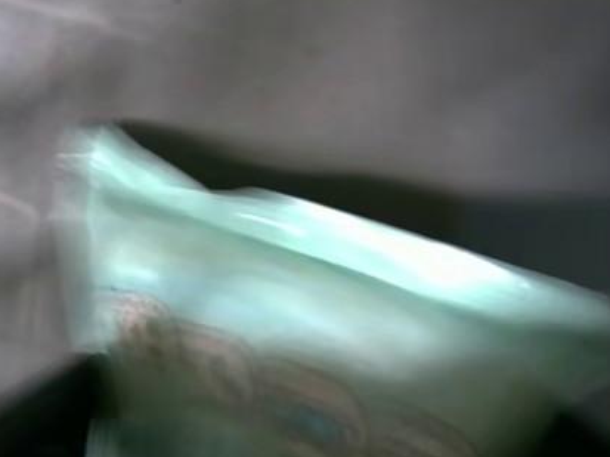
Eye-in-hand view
Operator: How far would my fingertips travel in a straight line to get to the teal packet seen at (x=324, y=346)?
Robot: My estimate: 20 mm.
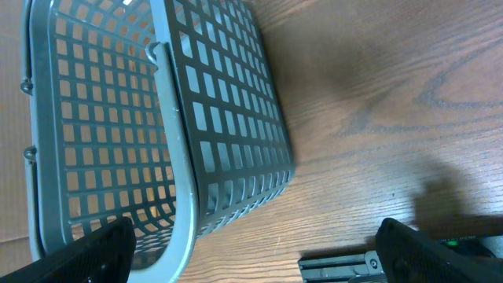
Operator: How far would my fingertips travel in a straight line to get to the basket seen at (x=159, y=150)?
Robot: My estimate: 365 mm.
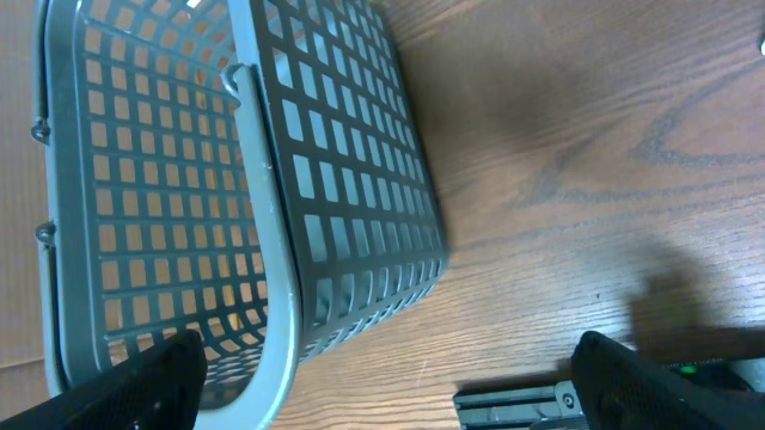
Operator: How far would my fingertips travel in a straight line to get to the basket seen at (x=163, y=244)?
Robot: My estimate: 308 mm.
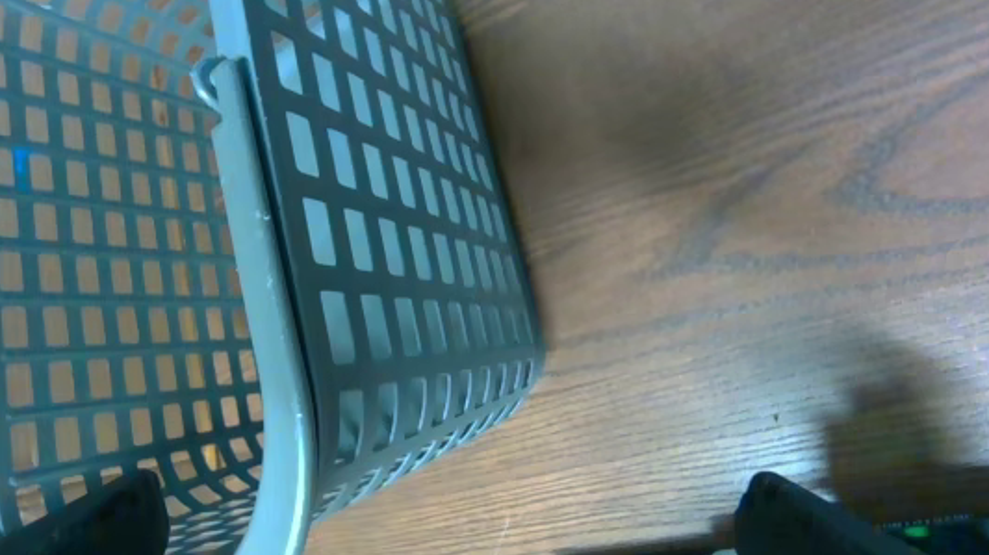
Operator: How far would my fingertips travel in a straight line to get to the basket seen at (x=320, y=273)?
Robot: My estimate: 112 mm.
